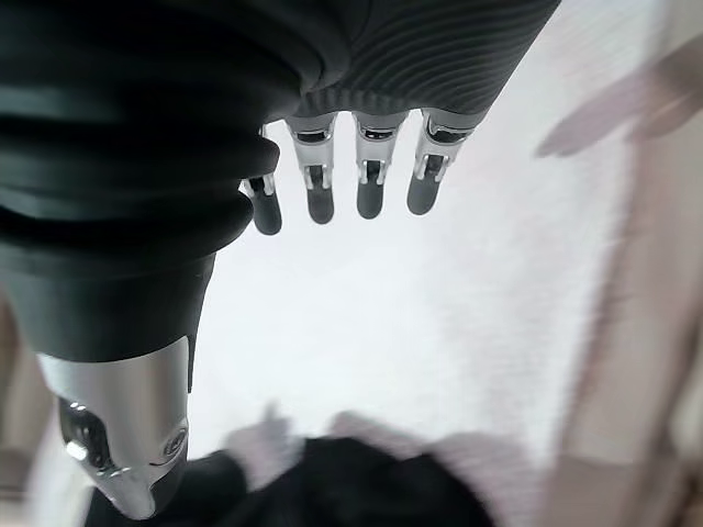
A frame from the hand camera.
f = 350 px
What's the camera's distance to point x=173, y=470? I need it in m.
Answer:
0.075
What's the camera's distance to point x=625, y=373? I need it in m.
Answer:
0.255
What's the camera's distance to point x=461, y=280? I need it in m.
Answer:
0.258
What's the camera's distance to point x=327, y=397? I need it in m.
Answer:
0.309
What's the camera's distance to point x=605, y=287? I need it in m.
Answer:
0.237
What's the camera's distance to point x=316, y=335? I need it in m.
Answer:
0.344
